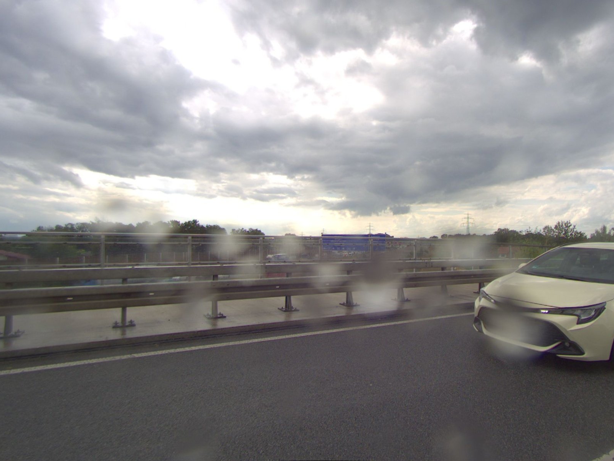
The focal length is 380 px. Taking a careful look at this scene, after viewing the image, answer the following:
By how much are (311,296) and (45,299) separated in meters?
4.56

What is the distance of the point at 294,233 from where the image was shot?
10.5 m

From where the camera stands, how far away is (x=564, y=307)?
16.3 ft

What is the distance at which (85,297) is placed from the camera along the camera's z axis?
527 cm

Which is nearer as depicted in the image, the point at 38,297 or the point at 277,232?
the point at 38,297

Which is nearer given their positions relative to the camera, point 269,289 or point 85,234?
point 269,289

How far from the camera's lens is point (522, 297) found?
5.49 meters

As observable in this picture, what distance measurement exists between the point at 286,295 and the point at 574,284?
14.6 ft

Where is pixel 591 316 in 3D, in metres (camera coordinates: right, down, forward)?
(3.72, 1.08, 4.74)

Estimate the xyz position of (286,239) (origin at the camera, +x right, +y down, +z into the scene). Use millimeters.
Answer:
(-538, 235, 10431)

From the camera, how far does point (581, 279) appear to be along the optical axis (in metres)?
5.08

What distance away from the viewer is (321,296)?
779 cm

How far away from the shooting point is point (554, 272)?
5619mm

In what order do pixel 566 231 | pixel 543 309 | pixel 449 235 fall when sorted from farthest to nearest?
1. pixel 566 231
2. pixel 449 235
3. pixel 543 309

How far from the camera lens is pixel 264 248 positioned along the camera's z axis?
10179mm

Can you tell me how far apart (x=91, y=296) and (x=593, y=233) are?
70.4 metres

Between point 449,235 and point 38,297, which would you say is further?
point 449,235

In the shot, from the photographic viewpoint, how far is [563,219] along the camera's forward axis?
2715 inches

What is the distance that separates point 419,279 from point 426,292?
968 mm

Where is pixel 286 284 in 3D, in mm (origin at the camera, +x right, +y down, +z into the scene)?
(-344, 905, 6694)

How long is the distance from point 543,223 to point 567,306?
77.8 meters

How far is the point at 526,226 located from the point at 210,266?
72.2 m

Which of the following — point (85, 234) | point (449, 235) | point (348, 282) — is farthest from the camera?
point (449, 235)
